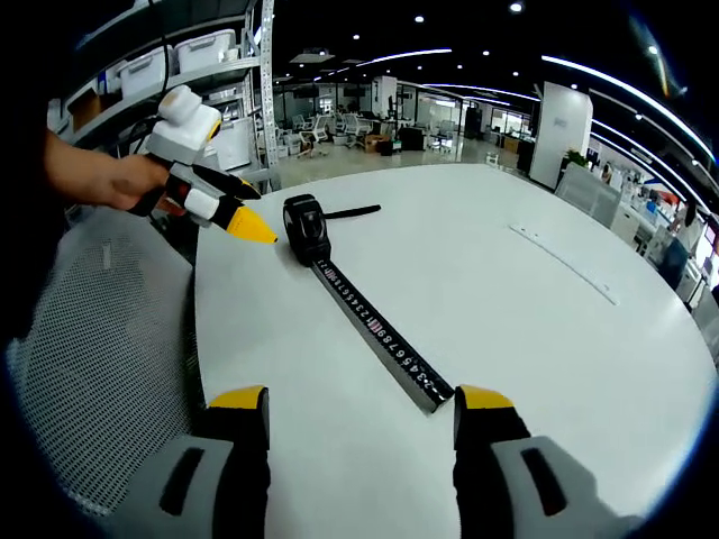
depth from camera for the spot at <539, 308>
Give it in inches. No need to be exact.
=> Depth: 10 inches.
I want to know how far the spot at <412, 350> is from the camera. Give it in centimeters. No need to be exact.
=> Close to 21 centimeters.
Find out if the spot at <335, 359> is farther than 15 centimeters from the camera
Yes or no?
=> yes
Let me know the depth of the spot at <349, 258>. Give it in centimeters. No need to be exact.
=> Roughly 34 centimeters.
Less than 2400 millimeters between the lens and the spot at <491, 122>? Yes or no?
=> no
